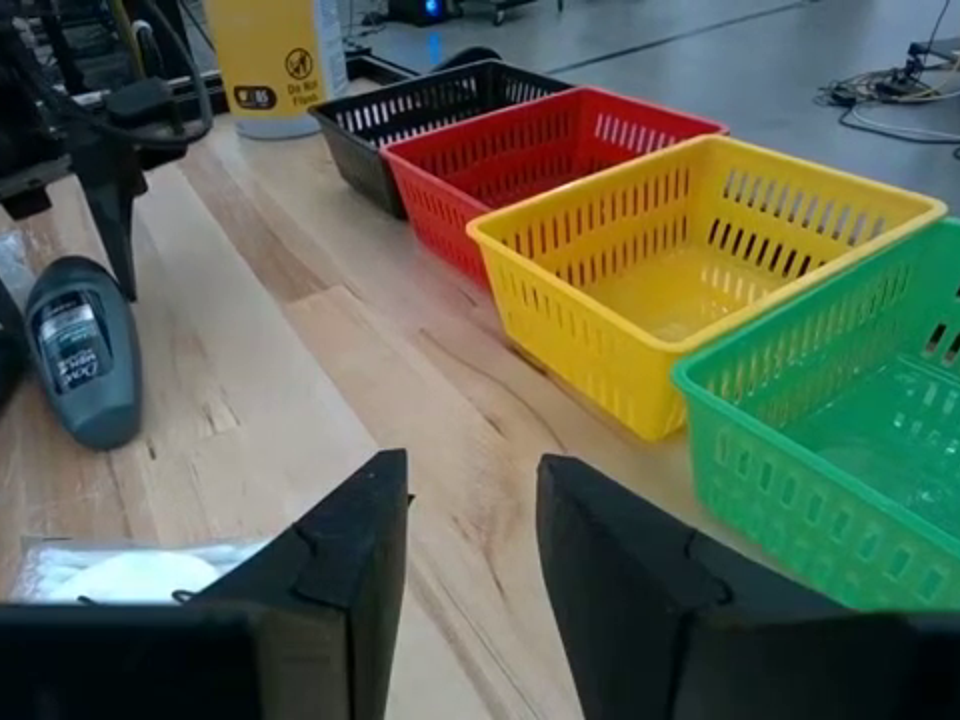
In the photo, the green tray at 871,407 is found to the right of the gripper.
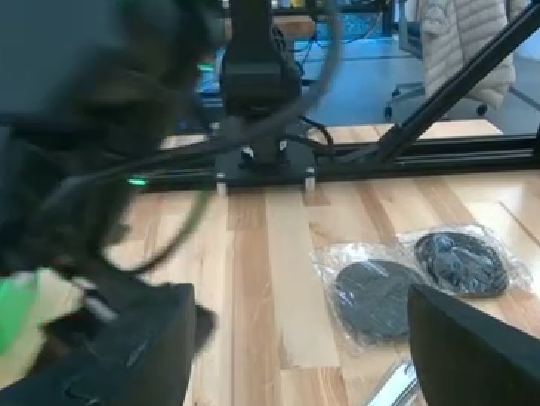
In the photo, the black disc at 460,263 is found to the right of the gripper.
